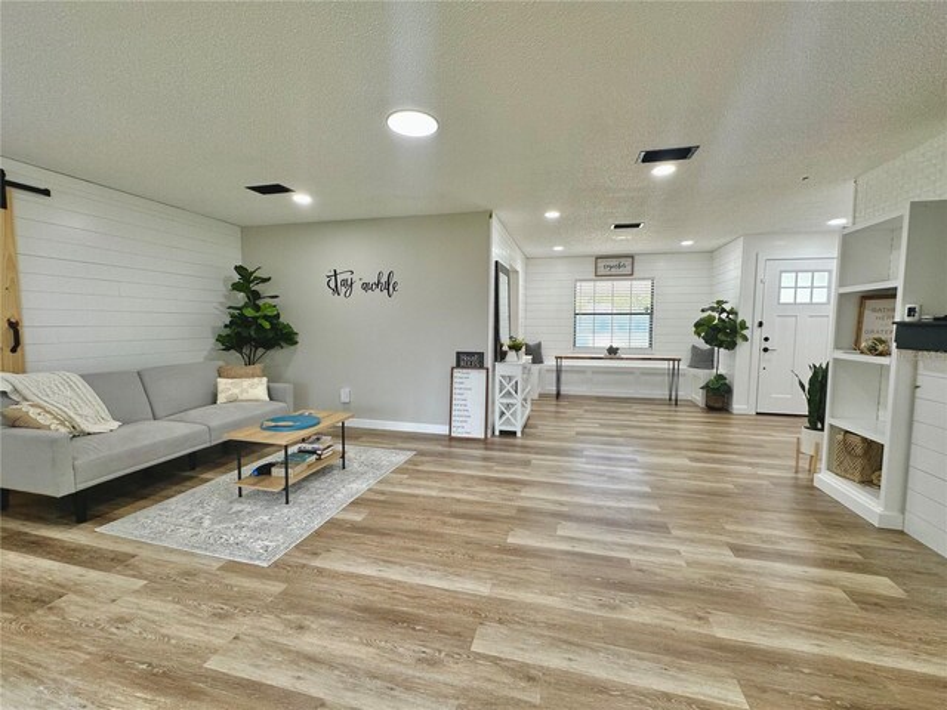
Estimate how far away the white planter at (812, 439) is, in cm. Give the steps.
Endpoints: (807, 428), (807, 455)
Actual size ≈ 23.4 cm
Size in the image = 455 - 428 = 27 px
Focal length ≈ 400 px
Depth = focal length · actual size / size in the image = 400 · 23.4 / 27 = 346.7 cm
